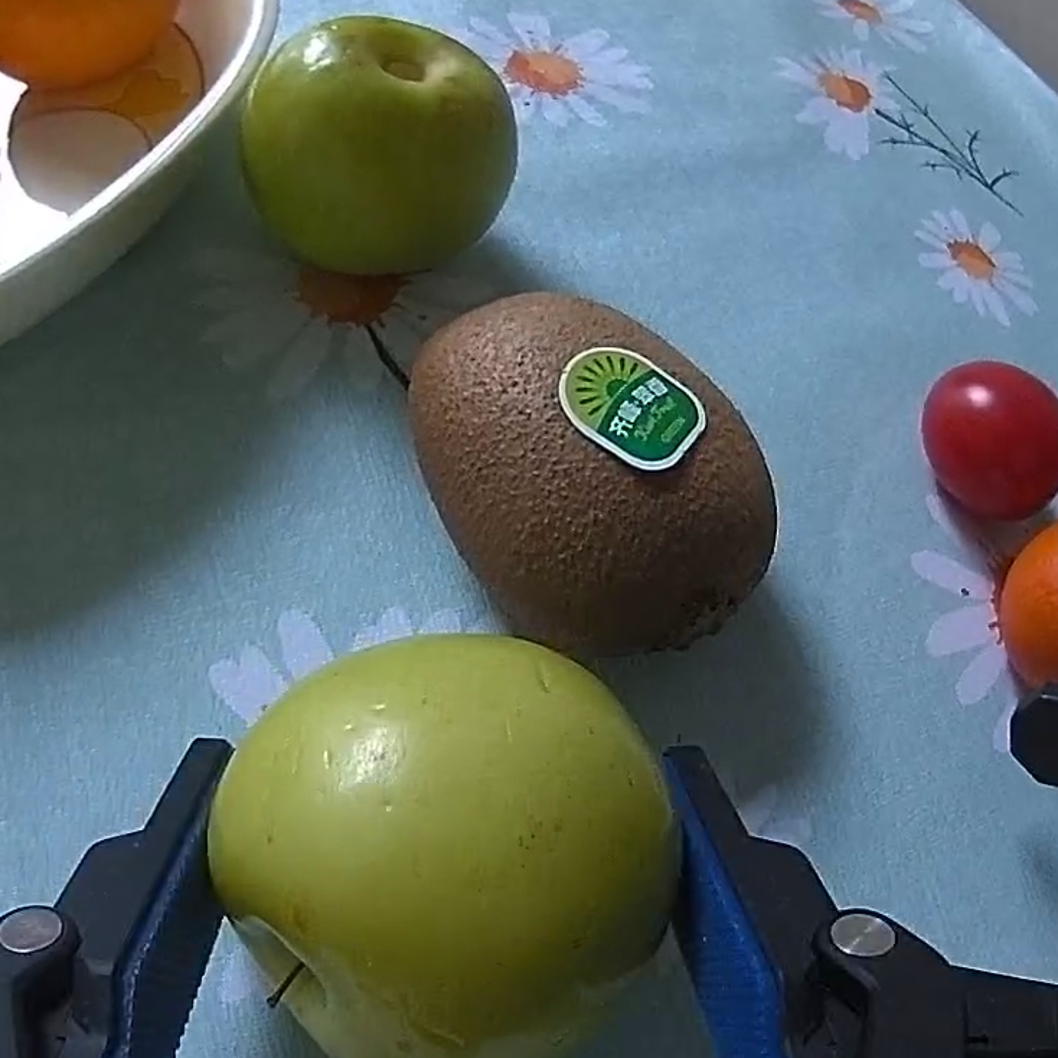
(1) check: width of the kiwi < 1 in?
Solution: no
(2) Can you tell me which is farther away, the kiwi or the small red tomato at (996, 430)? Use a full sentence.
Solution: Depth comparison of the kiwi and the small red tomato at (996, 430): the farther is the small red tomato.
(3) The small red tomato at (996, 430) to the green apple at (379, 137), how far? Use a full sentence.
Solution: The estimated distance from the green apple at (379, 137) to the small red tomato at (996, 430) is 4.8 in.
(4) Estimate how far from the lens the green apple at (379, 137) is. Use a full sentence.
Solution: The depth at the green apple at (379, 137) is 5.4 in.
